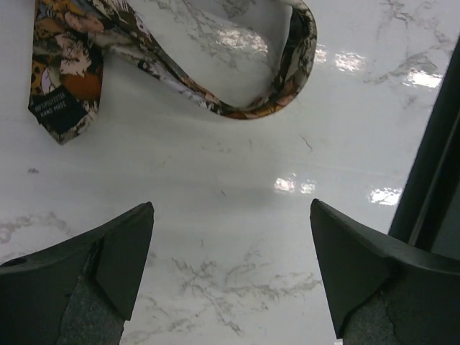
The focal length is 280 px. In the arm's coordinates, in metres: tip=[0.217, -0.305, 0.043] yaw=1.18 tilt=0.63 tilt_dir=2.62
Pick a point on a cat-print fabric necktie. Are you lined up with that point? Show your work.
Cat-print fabric necktie: pixel (69, 77)
Going straight down, the gripper lands at: (226, 190)
Offset right in the image ≈ -0.080 m
Offset up in the image ≈ 0.068 m
Image right, in the arm's axes = (cos(yaw), sin(yaw)) = (cos(1.18), sin(1.18)) = (0.381, 0.925)
Image up, in the arm's axes = (-sin(yaw), cos(yaw)) = (-0.925, 0.381)
Move = offset right × image right + offset up × image up = -0.080 × (0.381, 0.925) + 0.068 × (-0.925, 0.381) = (-0.093, -0.048) m
Goal = tip + move = (0.217, -0.305) + (-0.093, -0.048) = (0.124, -0.353) m
Length of the move = √((-0.093)² + (-0.048)²) = 0.105 m
Lined up (within 0.02 m)? 0.105 ≥ 0.02, so no
